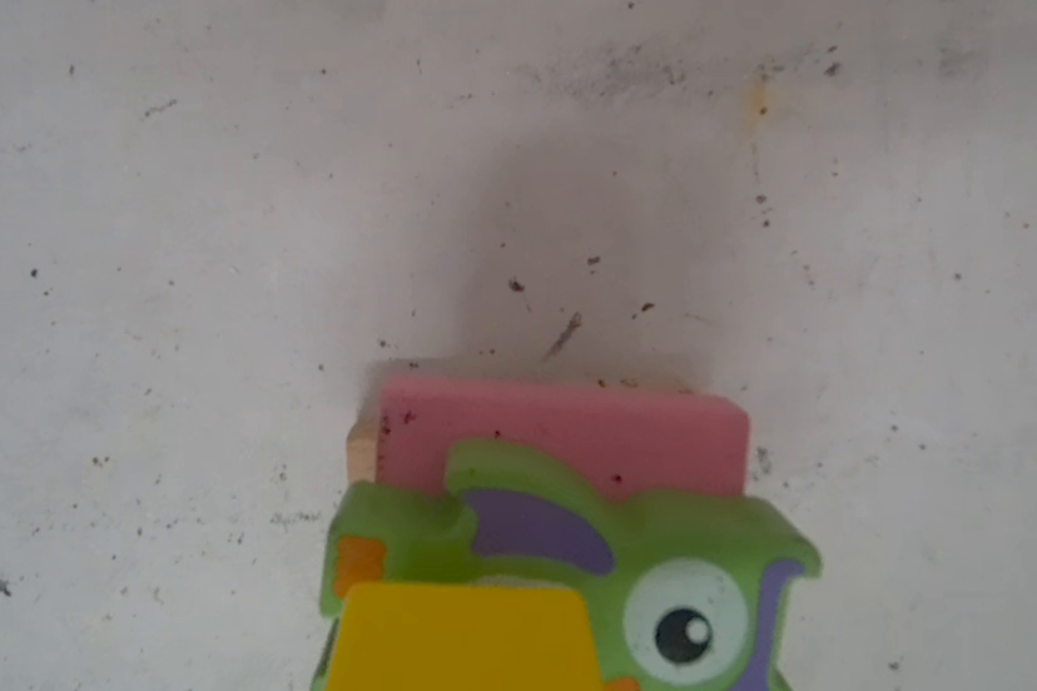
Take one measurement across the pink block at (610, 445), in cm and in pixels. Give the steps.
Actual size ~ 5.9 cm
Edges: (379, 430), (748, 455)
Apparent size = sqrt((748 - 379)**2 + (455 - 430)**2) = 370 px
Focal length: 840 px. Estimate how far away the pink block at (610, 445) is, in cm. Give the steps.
Distance from the camera = focal length * actual size / apparent size = 840 * 5.9 / 370 = 13.4 cm
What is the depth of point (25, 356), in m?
0.18
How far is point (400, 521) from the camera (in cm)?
12.1
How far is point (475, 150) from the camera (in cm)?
17.4
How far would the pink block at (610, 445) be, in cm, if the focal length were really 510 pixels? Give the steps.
Distance from the camera = focal length * actual size / apparent size = 510 * 5.9 / 370 = 8.1 cm
